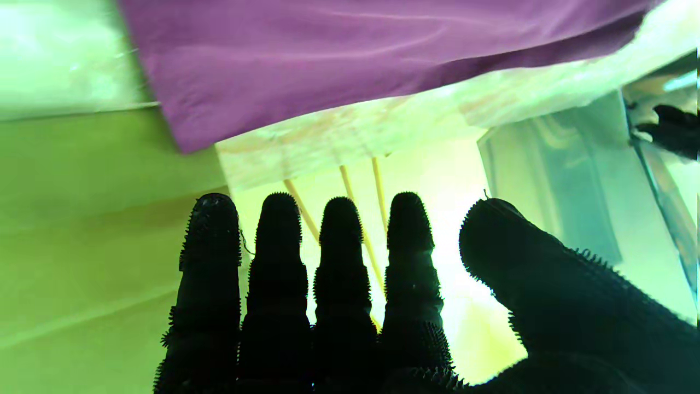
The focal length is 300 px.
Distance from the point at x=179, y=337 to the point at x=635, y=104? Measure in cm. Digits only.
116.5
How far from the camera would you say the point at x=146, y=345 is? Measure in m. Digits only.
0.144
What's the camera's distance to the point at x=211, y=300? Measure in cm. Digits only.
8.4
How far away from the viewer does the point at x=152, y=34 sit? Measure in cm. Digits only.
12.7
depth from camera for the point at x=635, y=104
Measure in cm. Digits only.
81.7
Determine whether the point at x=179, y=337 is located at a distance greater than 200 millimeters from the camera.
no
